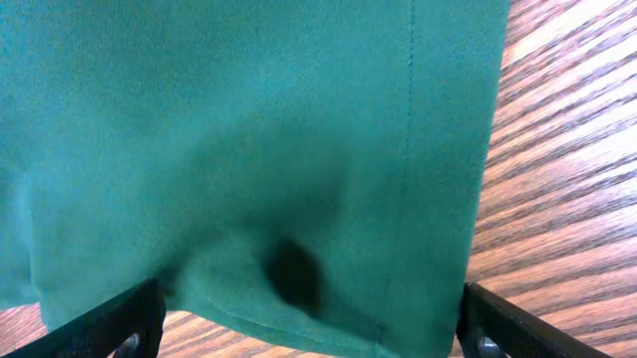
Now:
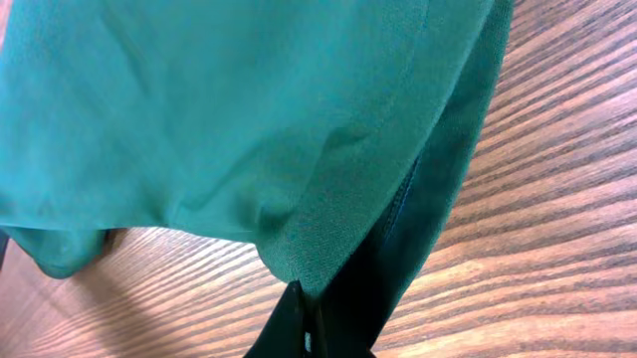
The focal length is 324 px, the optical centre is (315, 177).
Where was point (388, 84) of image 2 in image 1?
[287, 125]
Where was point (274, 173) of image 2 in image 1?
[153, 239]
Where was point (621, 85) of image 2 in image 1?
[587, 134]
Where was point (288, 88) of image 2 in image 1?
[151, 127]
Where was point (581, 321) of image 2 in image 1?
out of view
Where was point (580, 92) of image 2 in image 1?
[538, 142]
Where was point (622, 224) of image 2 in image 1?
[586, 301]
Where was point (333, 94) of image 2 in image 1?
[215, 138]
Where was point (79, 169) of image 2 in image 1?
out of view
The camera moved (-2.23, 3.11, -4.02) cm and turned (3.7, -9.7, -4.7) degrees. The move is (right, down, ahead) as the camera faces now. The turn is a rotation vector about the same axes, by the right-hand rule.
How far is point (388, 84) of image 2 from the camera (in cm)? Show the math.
Match in image 1: (287, 125)
Lens distortion: small
Corrected for the turn = (287, 125) rotated by (-3.7, 9.7, 4.7) degrees = (345, 146)
Parallax in y = 146 − 84 = 62 px
Pixels from centre = 146 − 177 = -31 px
Depth = (focal length × move down − pixels from centre × move ahead) ÷ parallax = (324 × 3.11 − (-31) × (-4.02)) ÷ 62 = (1007.64 − 124.62) ÷ 62 = 883.02 ÷ 62 = 14.2 cm
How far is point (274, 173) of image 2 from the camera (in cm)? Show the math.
Match in image 1: (153, 239)
Lens distortion: small
Corrected for the turn = (153, 239) rotated by (-3.7, 9.7, 4.7) degrees = (210, 245)
Parallax in y = 245 − 173 = 72 px
Pixels from centre = 245 − 177 = 68 px
Depth = (focal length × move down − pixels from centre × move ahead) ÷ parallax = (324 × 3.11 − 68 × (-4.02)) ÷ 72 = (1007.64 − (-273.36)) ÷ 72 = 1281 ÷ 72 = 17.8 cm
